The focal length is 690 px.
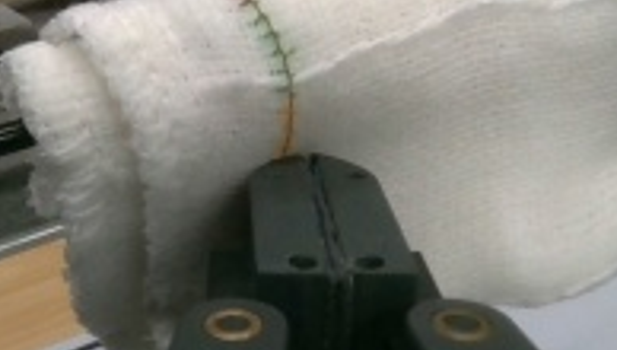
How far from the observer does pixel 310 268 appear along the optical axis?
0.251 ft

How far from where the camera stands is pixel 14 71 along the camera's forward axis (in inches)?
3.41

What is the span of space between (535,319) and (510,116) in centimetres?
31.7

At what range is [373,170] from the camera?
107 millimetres

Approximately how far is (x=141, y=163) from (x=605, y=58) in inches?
3.69

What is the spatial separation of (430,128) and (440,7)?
22 mm

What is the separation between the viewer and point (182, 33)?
0.339ft

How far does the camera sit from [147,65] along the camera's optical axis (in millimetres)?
89

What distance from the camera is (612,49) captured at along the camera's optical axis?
136 millimetres

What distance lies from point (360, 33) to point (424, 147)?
0.02 meters

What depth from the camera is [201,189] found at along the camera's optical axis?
9.3 cm

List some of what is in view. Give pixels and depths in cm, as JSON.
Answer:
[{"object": "white cloth", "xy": [450, 93], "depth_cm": 12.3}]

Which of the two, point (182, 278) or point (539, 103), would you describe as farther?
point (539, 103)

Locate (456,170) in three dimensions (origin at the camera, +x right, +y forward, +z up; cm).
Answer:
(2.4, 11.8, 0.1)

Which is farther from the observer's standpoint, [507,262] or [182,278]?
[507,262]

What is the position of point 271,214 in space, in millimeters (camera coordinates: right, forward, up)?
(-5, 86, -5)

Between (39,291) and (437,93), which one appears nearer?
(437,93)

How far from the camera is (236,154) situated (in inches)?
3.70
